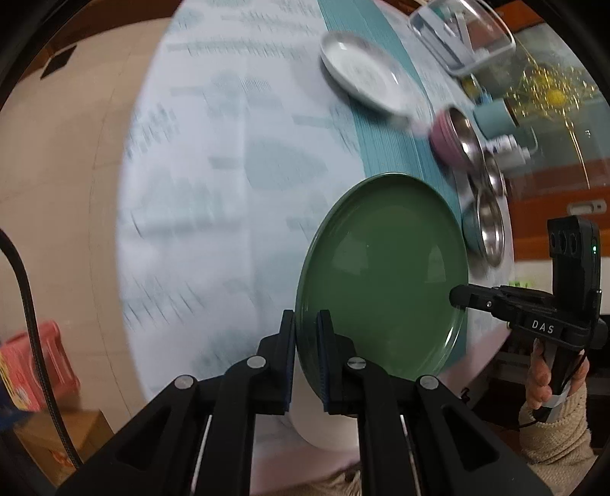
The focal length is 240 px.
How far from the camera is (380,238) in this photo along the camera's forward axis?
0.492ft

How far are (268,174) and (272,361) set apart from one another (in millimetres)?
181

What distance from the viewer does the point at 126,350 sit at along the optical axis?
0.507ft

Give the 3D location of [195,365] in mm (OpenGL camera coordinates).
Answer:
(-98, -97, -181)

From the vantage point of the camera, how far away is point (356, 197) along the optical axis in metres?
0.14

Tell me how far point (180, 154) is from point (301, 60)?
0.697ft

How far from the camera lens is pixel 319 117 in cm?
24.1

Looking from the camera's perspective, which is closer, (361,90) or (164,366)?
(164,366)

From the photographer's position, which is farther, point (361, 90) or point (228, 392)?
point (361, 90)

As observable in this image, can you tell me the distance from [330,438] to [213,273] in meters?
0.24

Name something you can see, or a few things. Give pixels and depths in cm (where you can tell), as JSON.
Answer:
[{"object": "green plate", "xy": [381, 282], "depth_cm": 15.2}, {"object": "teal cup", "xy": [495, 118]}, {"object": "clear lidded container", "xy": [461, 34]}]

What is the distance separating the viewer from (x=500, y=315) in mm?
134

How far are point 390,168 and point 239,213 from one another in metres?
0.21

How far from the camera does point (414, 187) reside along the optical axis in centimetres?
15.5

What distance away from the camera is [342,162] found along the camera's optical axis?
0.822 ft

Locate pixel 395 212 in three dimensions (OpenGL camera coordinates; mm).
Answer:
(65, 32, -154)

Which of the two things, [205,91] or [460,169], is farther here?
[460,169]

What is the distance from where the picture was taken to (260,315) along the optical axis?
20.8 centimetres
